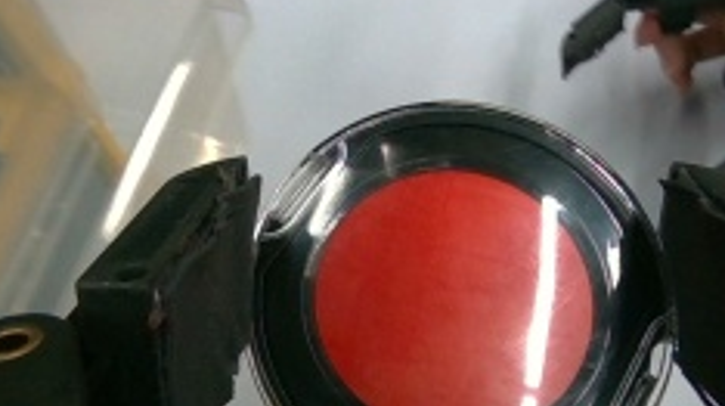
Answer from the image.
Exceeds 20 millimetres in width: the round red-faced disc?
yes
